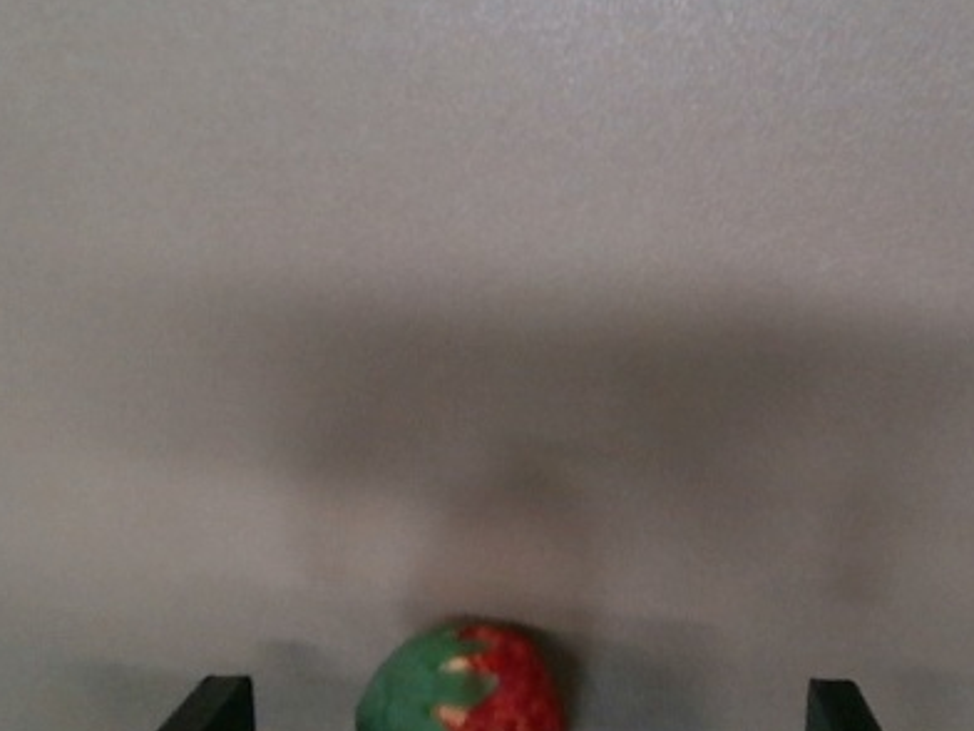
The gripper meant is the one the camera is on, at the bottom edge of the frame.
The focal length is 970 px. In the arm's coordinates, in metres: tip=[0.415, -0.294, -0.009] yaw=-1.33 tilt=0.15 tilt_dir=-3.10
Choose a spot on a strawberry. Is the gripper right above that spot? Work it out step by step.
Strawberry: pixel (460, 714)
Going straight down, the gripper lands at: (531, 703)
Gap right in the image ≈ -0.008 m
Gap up in the image ≈ 0.012 m
Image right, in the arm's axes = (cos(yaw), sin(yaw)) = (cos(-1.33), sin(-1.33)) = (0.238, -0.971)
Image up, in the arm's axes = (-sin(yaw), cos(yaw)) = (0.971, 0.238)
Move = gap right × image right + gap up × image up = -0.008 × (0.238, -0.971) + 0.012 × (0.971, 0.238) = (0.010, 0.011) m
New position = tip + move = (0.415, -0.294) + (0.010, 0.011) = (0.425, -0.283) m
Length of the move = √(0.010² + 0.011²) = 0.015 m
Lined up (within 0.02 m)? 0.015 < 0.02, so yes
